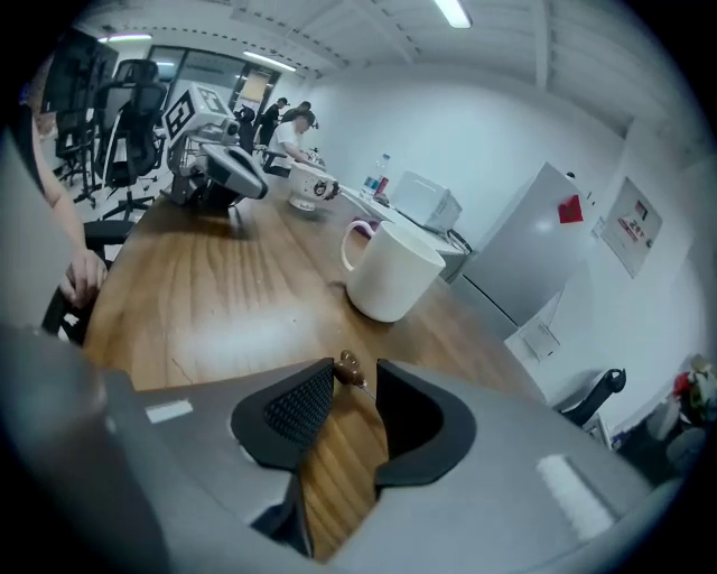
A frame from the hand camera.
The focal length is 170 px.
<question>the white mug seen at (391,272) or the point at (369,160) nearer to camera</question>
<answer>Should be the white mug seen at (391,272).</answer>
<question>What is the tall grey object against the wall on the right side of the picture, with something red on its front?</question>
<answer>It looks like a refrigerator.</answer>
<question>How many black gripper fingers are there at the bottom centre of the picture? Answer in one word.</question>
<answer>Two</answer>
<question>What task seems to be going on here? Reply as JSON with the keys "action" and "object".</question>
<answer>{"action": "gripping or picking up", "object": "small item with a shiny brown end"}</answer>
